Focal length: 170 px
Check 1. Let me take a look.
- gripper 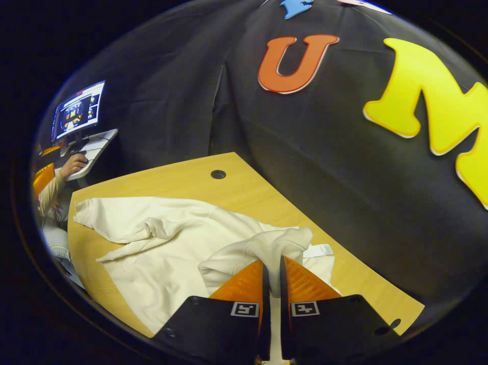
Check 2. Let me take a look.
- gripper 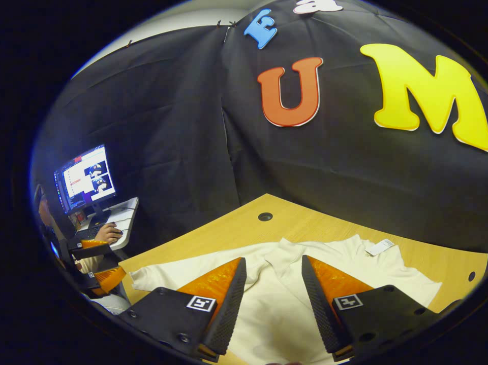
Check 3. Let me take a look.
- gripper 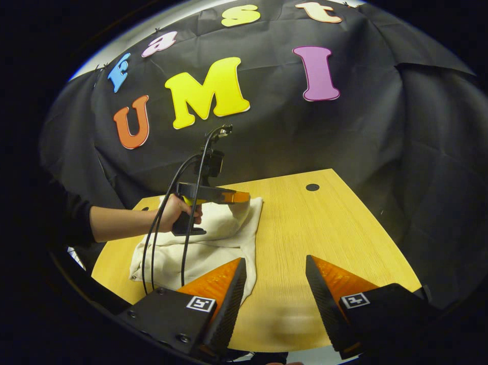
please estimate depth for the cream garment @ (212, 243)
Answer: 17.2 in
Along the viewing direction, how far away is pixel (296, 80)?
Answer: 19.7 in
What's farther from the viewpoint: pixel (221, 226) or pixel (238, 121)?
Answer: pixel (238, 121)
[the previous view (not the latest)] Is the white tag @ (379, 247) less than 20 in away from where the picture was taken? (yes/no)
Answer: yes
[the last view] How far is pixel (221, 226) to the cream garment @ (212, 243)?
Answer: 3.0 in
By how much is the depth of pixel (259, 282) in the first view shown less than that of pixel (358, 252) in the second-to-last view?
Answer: 8.6 in
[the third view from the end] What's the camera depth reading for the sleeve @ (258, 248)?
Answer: 5.6 in
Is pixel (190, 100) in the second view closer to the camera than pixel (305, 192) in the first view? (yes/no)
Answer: no
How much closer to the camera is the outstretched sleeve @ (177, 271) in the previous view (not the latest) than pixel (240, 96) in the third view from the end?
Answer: 7.5 in
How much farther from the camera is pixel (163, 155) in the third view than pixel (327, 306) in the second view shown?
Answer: 27.3 in
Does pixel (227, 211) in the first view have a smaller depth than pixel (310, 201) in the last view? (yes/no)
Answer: yes
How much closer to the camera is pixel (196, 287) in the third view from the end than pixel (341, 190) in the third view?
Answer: 11.5 in
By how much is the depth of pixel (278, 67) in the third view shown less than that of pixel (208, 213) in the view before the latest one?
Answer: 21.6 in
